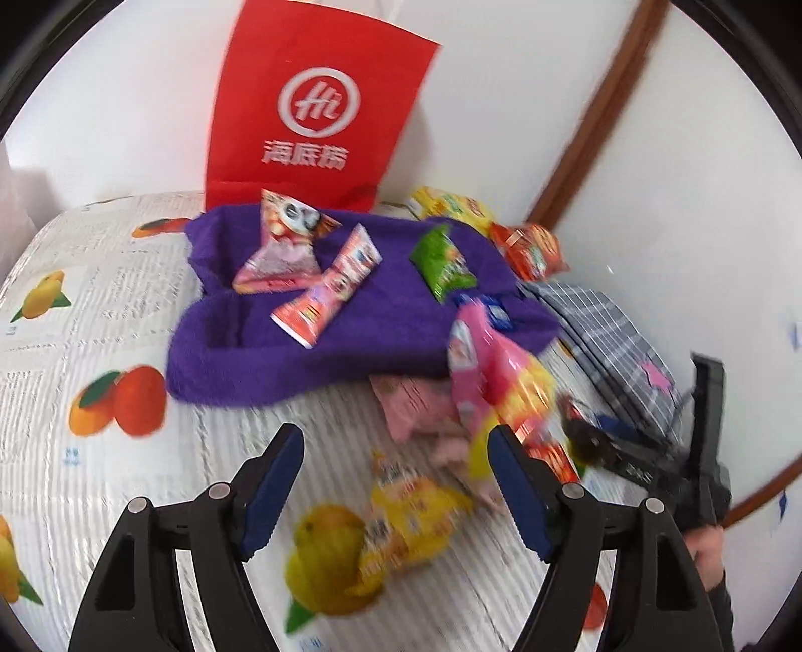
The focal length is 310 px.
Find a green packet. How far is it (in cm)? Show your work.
Pixel: (435, 257)
Edge pixels: (425, 234), (454, 289)
Size in the image = sqrt((454 - 425)^2 + (289 - 234)^2) = 62 px
Physical size: about 6.9 cm
Depth = focal length * physical size / size in the image = 310 * 6.9 / 62 = 34.5 cm
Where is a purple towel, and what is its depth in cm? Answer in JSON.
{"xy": [229, 356], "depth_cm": 15.1}
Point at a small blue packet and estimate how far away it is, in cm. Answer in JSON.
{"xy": [499, 320], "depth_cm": 31.5}
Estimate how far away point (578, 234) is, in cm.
60.9
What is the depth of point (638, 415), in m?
0.281
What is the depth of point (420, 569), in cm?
13.8
